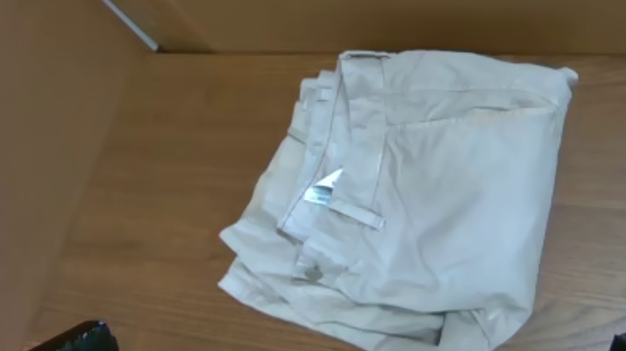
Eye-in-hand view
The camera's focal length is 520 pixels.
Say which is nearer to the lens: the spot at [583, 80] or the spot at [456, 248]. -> the spot at [456, 248]
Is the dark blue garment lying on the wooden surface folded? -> The garment is folded, but it is off-white rather than dark blue.
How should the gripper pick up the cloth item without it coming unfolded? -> Grasp through all the folded layers together and lift slowly.
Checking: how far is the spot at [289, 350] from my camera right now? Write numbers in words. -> forty-nine centimetres
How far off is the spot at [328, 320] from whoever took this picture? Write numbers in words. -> forty-seven centimetres
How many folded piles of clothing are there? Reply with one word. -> One
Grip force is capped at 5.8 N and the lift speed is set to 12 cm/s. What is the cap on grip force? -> 5.8 N
